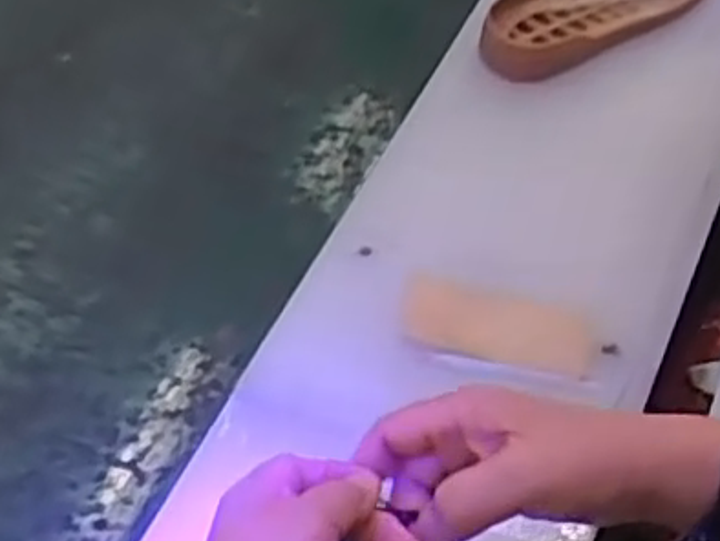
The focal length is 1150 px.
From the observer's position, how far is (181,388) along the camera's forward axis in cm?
80.2

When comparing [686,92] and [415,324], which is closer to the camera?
[415,324]

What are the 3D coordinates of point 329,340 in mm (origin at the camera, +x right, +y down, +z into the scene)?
(-20, 48, 774)

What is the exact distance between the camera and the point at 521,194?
0.92 meters

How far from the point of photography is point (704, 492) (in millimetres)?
466

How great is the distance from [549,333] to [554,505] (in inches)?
14.06

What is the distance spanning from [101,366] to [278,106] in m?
0.27

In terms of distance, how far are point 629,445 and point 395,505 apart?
0.10 metres

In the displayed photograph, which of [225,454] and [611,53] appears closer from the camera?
[225,454]

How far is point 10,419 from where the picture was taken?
0.79 metres

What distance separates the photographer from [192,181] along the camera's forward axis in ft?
3.00

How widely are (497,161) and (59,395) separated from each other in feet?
1.25

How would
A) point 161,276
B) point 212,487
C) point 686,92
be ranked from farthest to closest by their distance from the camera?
point 686,92 → point 161,276 → point 212,487

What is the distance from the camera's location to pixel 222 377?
80.8 cm

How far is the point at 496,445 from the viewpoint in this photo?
1.535 feet

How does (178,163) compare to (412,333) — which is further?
(178,163)

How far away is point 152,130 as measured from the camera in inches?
37.62

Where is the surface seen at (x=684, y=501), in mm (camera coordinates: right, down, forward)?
(133, 95, 467)

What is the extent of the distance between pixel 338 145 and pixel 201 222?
13.5cm

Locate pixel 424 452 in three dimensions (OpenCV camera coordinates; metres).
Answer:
(0.028, 0.079, 0.495)

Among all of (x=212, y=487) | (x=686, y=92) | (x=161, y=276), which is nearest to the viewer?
(x=212, y=487)

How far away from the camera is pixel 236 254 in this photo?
2.907 ft

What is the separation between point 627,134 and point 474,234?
0.563ft
